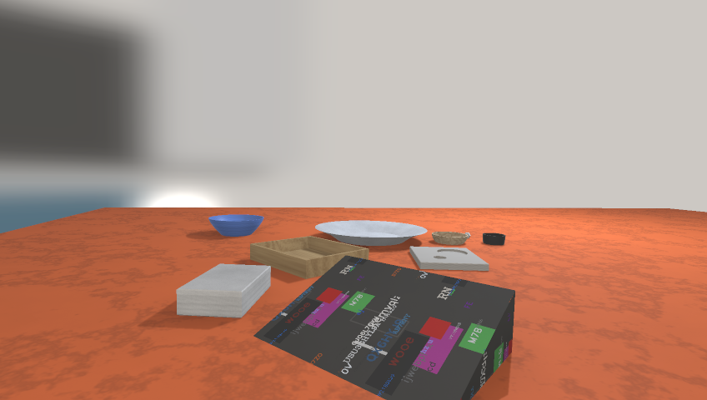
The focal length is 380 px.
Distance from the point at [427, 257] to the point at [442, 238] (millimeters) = 143
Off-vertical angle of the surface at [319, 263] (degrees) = 0
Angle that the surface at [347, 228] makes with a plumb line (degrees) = 70
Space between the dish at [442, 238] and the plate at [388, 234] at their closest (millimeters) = 11
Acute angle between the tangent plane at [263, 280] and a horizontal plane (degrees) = 90
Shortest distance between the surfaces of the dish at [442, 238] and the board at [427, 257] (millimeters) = 57
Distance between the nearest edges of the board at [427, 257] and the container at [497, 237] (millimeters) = 92
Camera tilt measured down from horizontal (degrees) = 4
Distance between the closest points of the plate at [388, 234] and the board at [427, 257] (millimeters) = 18
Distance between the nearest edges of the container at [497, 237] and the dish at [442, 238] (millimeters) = 26
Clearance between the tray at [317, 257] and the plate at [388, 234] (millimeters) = 38
